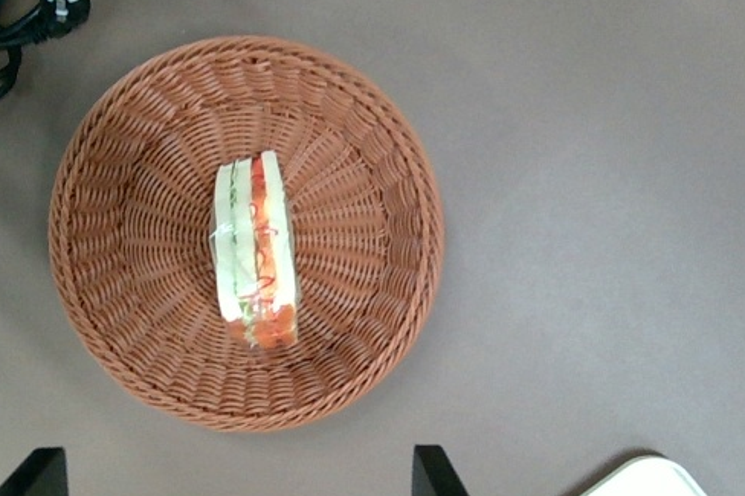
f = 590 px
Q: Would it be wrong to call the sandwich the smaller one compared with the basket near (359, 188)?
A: no
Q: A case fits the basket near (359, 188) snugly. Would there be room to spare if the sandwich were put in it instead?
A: yes
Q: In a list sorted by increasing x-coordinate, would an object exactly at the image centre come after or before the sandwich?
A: after
